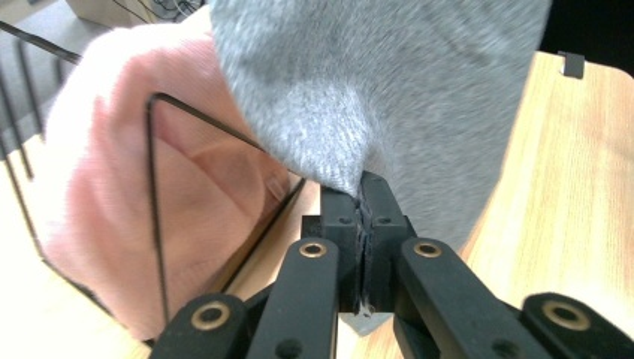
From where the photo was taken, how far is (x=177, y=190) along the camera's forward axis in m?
0.178

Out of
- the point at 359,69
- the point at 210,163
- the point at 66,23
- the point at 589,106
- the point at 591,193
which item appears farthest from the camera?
the point at 66,23

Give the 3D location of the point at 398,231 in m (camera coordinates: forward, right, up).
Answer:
(0.078, 0.019, -0.012)

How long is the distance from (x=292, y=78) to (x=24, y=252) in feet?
1.120

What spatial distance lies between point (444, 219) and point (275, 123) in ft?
0.378

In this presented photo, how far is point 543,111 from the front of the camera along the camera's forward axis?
1.181 feet

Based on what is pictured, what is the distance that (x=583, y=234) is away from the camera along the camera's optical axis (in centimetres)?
27.7

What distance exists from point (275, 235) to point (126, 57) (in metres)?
0.193

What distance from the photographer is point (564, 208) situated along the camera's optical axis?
29.2 centimetres

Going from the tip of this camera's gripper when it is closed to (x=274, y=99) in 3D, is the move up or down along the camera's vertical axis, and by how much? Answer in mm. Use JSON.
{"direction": "up", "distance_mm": 29}

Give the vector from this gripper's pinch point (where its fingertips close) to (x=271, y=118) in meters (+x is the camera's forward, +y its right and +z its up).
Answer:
(-0.025, -0.022, 0.024)

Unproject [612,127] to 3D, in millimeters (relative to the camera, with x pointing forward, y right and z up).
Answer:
(342, 313, 55)

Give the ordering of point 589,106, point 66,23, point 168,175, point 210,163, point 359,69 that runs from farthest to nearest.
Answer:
point 66,23 > point 589,106 > point 210,163 > point 168,175 > point 359,69

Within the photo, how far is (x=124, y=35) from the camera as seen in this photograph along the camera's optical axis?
0.133m

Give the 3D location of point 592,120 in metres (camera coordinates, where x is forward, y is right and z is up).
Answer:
(0.349, 0.299, 0.064)

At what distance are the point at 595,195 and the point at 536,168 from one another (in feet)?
0.174

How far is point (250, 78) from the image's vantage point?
8.3 centimetres

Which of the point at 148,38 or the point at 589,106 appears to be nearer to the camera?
the point at 148,38

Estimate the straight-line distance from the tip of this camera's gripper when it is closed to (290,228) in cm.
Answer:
18.5

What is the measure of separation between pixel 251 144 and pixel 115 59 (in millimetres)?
102

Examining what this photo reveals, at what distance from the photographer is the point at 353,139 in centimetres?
9.8

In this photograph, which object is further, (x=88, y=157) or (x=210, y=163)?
(x=210, y=163)

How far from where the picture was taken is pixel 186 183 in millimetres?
182

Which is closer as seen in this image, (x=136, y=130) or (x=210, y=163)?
(x=136, y=130)

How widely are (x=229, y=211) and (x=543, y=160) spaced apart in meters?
0.306

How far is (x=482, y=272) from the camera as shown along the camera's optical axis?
26.2cm

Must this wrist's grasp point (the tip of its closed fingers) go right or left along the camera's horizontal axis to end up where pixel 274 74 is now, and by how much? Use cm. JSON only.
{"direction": "left", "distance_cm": 2.1}
